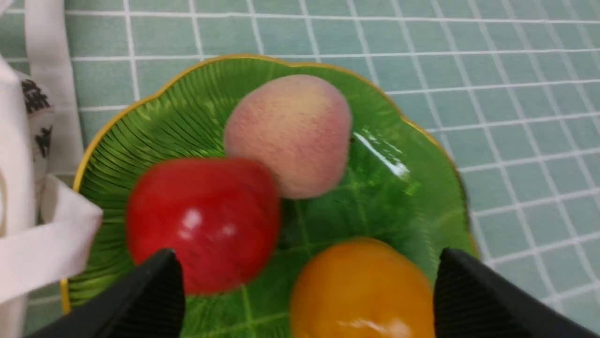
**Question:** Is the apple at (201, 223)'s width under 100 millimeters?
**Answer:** yes

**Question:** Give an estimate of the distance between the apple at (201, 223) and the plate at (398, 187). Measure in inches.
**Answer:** The distance is about 6.5 inches.

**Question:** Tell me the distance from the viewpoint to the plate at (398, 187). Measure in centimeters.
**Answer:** The camera is 30.9 centimeters from the plate at (398, 187).

